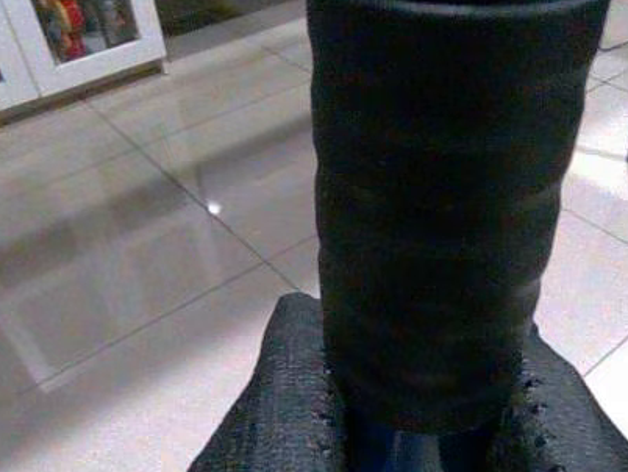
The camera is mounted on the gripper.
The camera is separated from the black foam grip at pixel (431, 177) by 2.2 inches.
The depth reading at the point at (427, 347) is 2.4 inches.
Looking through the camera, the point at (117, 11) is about 61.3 inches away.
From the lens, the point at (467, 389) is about 2.5 inches away.
